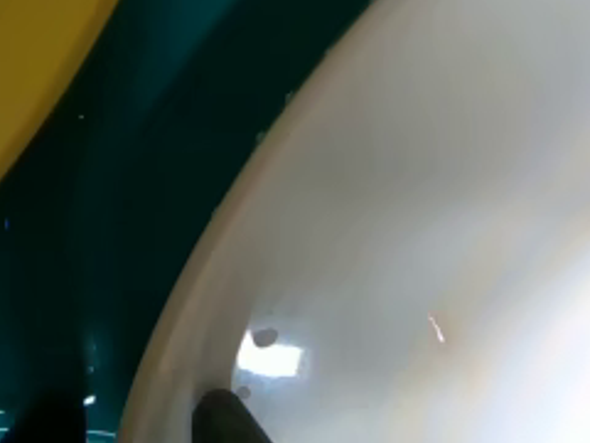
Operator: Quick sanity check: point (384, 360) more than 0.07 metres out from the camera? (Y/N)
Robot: Y
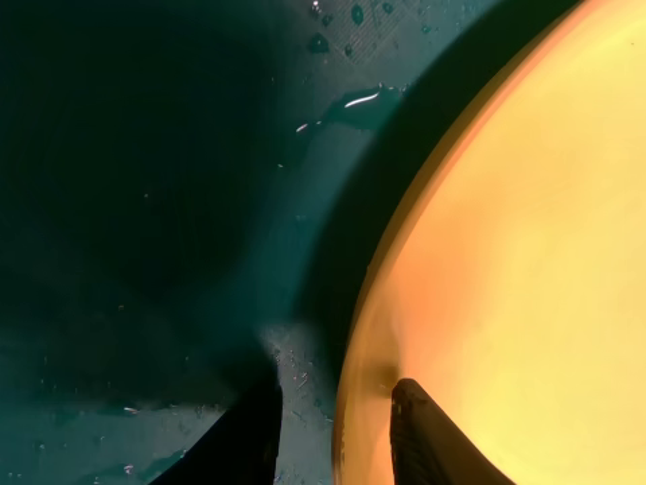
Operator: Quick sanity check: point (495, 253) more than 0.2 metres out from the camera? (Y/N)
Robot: N
